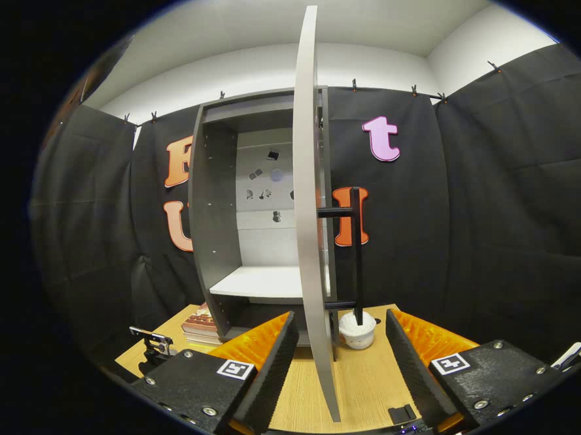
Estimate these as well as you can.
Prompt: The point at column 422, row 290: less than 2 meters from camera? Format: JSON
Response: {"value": true}

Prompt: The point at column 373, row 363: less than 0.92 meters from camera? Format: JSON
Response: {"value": true}

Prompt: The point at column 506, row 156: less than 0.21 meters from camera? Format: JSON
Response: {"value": false}

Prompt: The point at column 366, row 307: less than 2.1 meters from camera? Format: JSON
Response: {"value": true}

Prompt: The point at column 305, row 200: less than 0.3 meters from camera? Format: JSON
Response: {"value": true}

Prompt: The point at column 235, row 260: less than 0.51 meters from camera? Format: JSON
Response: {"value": false}

